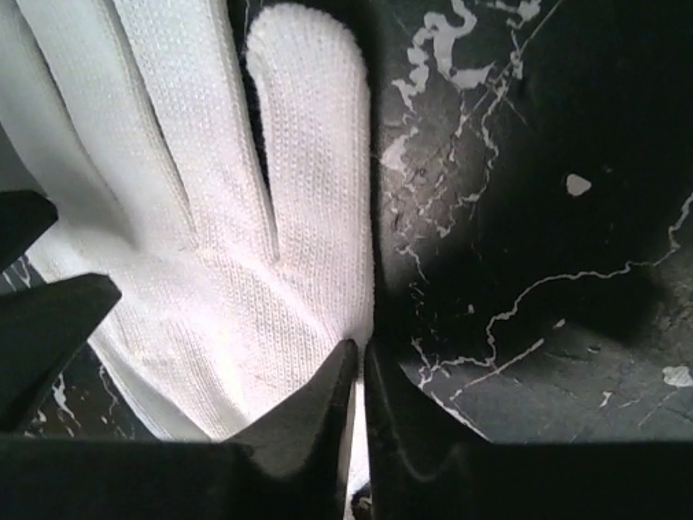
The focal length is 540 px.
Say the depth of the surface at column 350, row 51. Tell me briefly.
It's roughly 104 millimeters from the lens.

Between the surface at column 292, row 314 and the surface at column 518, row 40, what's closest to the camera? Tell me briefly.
The nearer one is the surface at column 518, row 40.

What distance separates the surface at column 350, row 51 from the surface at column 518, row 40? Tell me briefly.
Roughly 31 millimeters in a straight line.

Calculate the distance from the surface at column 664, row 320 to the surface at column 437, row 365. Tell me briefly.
I get 57 millimeters.

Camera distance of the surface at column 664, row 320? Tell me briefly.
105 millimeters.

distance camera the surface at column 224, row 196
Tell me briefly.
Its depth is about 136 millimeters.

